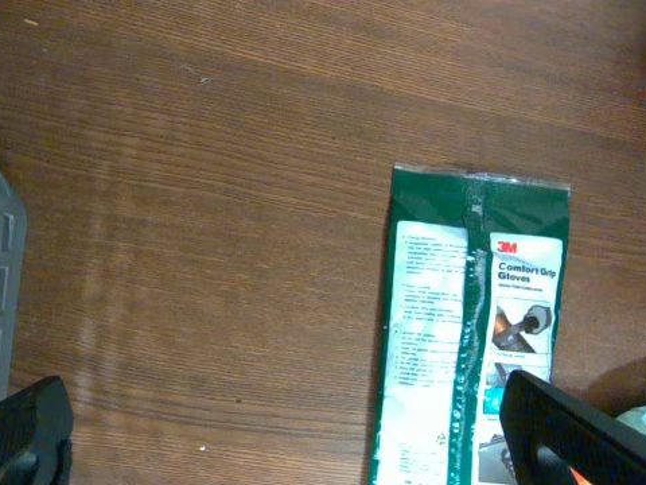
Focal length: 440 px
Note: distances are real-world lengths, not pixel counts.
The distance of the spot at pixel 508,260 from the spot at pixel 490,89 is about 14 centimeters.
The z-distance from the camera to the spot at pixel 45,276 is 29 centimeters.
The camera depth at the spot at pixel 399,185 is 34 centimeters.
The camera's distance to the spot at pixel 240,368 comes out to 31 centimeters.
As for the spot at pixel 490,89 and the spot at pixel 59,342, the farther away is the spot at pixel 490,89.
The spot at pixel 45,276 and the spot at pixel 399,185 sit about 27 centimeters from each other.
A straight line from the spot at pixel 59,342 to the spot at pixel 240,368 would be 13 centimeters long.
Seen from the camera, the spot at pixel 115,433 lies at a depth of 29 centimeters.
